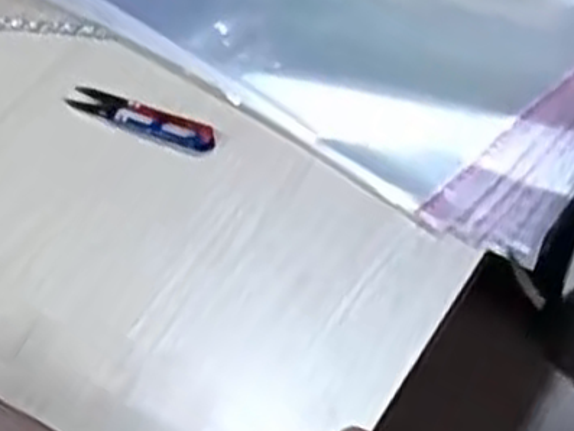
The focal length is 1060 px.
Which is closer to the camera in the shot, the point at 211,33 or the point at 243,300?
the point at 243,300

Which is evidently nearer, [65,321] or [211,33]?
[65,321]

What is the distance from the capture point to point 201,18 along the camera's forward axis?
78.7 cm

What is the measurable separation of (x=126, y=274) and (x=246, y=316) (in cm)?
7.8

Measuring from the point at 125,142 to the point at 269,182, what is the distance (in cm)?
10.0

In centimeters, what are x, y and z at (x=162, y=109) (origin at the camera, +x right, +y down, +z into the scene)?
(-8.0, -6.9, 68.0)

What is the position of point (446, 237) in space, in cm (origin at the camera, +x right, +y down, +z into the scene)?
(9.4, 1.3, 62.4)

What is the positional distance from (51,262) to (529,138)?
12.17 inches

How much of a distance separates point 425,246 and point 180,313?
0.510 ft

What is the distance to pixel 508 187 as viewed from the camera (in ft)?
2.103

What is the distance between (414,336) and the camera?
637 millimetres

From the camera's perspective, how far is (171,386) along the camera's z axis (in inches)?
25.50

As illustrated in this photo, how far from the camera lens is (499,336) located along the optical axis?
4.720 ft

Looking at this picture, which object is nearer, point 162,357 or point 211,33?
point 162,357

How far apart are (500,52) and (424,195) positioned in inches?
10.65

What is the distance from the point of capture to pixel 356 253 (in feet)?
2.092

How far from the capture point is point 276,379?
2.129 ft

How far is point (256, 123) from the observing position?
0.673 meters

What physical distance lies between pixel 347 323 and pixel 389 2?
35.0cm

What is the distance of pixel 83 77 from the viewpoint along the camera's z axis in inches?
27.41

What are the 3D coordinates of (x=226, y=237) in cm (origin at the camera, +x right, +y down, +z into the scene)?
(-3.7, 1.4, 65.2)
